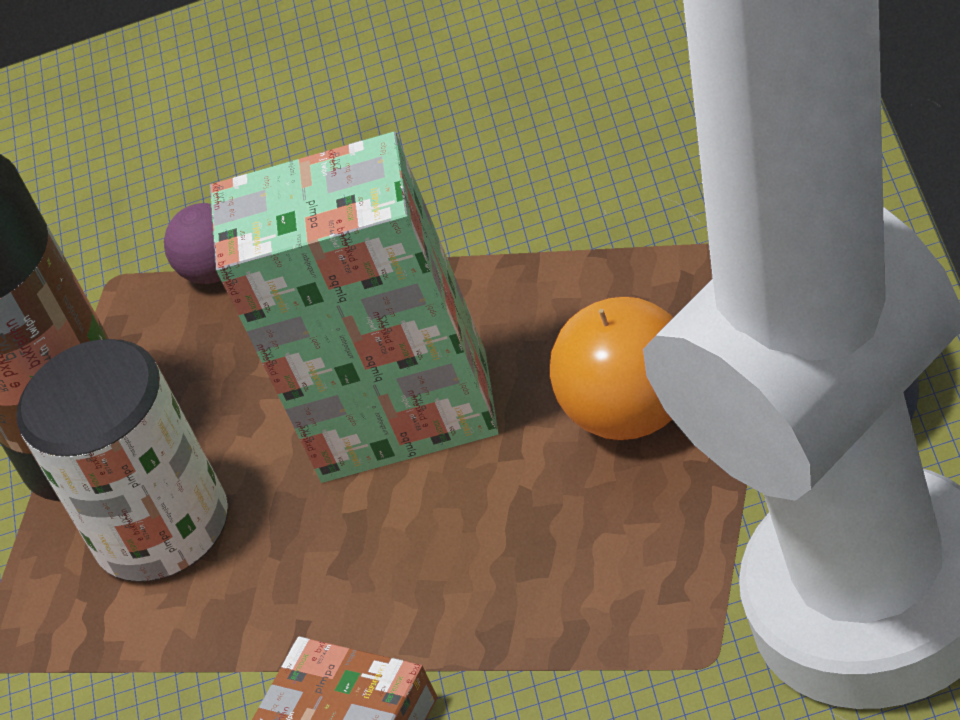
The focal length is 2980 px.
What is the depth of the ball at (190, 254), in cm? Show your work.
Actual size ≈ 4.1 cm
Endpoints: (185, 207), (194, 282)
Size in the image = sqrt((194 - 185)^2 + (282 - 207)^2) = 76 px
Depth = focal length * actual size / size in the image = 2980 * 4.1 / 76 = 160.8 cm
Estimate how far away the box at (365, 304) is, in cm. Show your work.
Actual size ≈ 10.8 cm
Endpoints: (256, 349), (451, 269)
Size in the image = sqrt((451 - 256)^2 + (349 - 269)^2) = 211 px
Depth = focal length * actual size / size in the image = 2980 * 10.8 / 211 = 152.5 cm
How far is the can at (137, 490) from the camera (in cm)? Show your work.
Actual size ≈ 12.6 cm
Endpoints: (63, 351), (180, 570)
Size in the image = sqrt((180 - 63)^2 + (570 - 351)^2) = 248 px
Depth = focal length * actual size / size in the image = 2980 * 12.6 / 248 = 151.4 cm
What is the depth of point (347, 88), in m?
1.72
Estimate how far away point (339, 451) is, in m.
1.50
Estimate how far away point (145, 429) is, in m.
1.44
